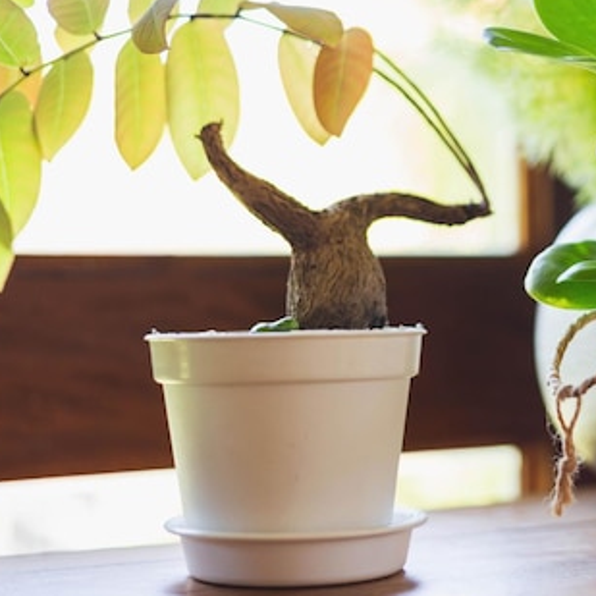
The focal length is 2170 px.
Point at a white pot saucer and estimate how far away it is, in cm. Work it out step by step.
Position in the image: (298, 554)
Edges: (186, 558), (407, 548)
Span in pixels = sqrt((407 - 186)^2 + (558 - 548)^2) = 221 px
True span ≈ 9.1 cm
Depth = focal length * true span / span in pixels = 2170 * 9.1 / 221 = 89.4 cm
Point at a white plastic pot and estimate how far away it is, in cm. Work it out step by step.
Position in the image: (288, 448)
Edges: (263, 334), (319, 583)
Span in pixels = sqrt((319 - 263)^2 + (583 - 334)^2) = 255 px
True span ≈ 10.4 cm
Depth = focal length * true span / span in pixels = 2170 * 10.4 / 255 = 88.5 cm
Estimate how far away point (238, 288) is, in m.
1.15
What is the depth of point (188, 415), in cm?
89.6
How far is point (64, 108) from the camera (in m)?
0.94
